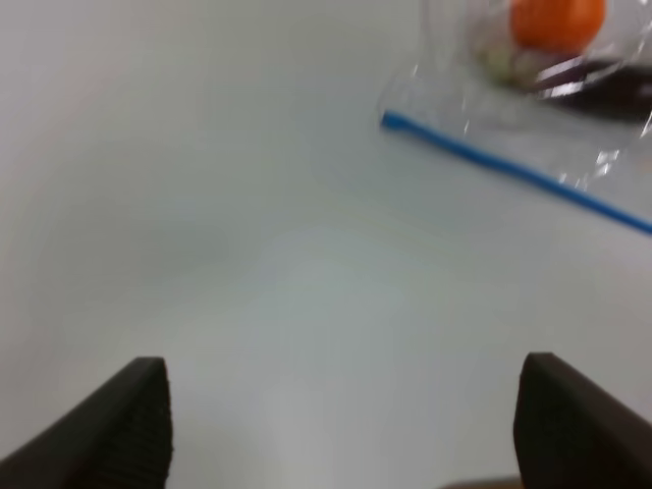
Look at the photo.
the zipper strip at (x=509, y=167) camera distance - 44.8 cm
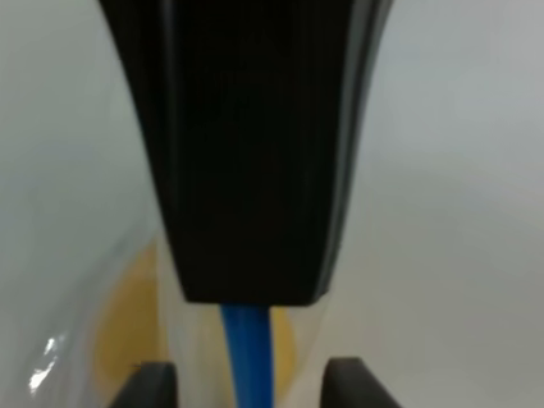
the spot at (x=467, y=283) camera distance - 28.3 cm
